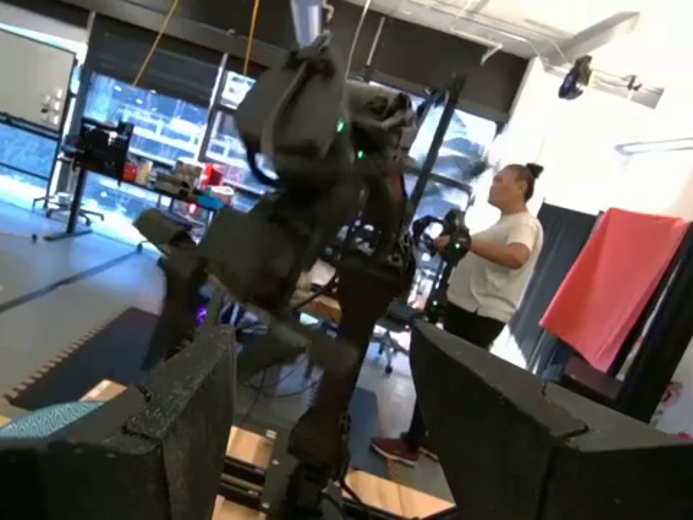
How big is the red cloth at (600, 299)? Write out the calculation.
Real size ≈ 104.4 cm
Edges: (573, 346), (650, 215)
Size in pixels = sqrt((650 - 573)^2 + (346 - 215)^2) = 152 px
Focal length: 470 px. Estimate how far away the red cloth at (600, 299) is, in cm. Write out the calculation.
Distance = focal length * real size / size in pixels = 470 * 104.4 / 152 = 322.8 cm
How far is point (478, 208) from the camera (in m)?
4.85
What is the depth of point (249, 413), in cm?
254.9
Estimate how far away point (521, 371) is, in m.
0.08
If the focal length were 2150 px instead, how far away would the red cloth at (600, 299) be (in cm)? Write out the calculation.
Distance = focal length * real size / size in pixels = 2150 * 104.4 / 152 = 1476.7 cm
